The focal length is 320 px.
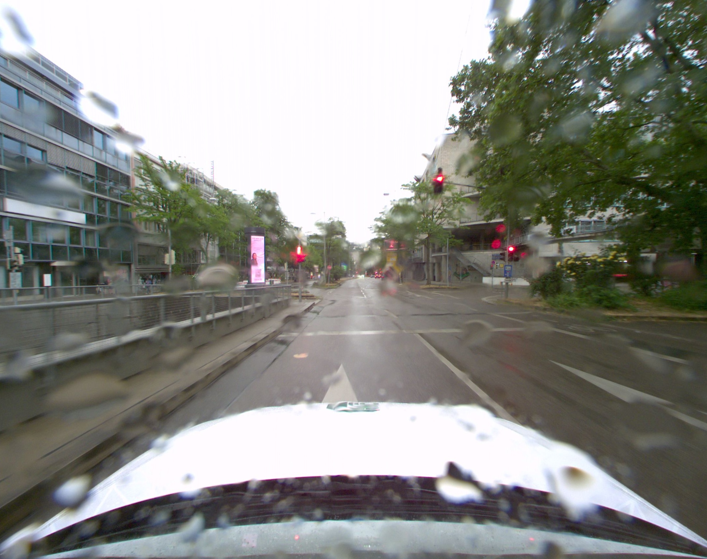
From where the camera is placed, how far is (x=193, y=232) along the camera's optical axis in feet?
110

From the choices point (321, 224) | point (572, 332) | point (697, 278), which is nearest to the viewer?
point (572, 332)

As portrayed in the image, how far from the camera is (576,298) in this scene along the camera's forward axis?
11950 millimetres

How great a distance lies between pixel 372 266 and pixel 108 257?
1248 inches

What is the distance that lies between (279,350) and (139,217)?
1477 inches

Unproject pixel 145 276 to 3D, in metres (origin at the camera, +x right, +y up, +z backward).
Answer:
(-24.99, 0.30, -37.82)

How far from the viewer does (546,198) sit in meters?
14.4

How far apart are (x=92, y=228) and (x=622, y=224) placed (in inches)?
1607

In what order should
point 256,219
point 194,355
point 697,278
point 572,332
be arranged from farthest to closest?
1. point 256,219
2. point 697,278
3. point 572,332
4. point 194,355

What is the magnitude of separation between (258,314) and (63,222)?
84.0ft

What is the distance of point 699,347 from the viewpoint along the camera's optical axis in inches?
252

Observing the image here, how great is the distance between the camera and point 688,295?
11428mm

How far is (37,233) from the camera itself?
950 inches

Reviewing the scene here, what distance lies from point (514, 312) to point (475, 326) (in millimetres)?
4496

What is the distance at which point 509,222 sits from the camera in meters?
19.5

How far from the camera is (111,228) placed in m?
31.0

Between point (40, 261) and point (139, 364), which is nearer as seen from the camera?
point (139, 364)

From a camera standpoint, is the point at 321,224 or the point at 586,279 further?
the point at 321,224

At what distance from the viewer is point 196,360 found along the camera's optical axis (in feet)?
18.2

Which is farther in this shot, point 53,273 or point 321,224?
point 321,224

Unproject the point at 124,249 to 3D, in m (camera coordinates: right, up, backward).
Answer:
(-23.98, 3.09, -32.96)

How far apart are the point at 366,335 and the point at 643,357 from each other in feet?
18.1

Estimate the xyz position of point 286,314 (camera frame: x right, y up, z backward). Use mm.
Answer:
(-2573, -1355, -12235)
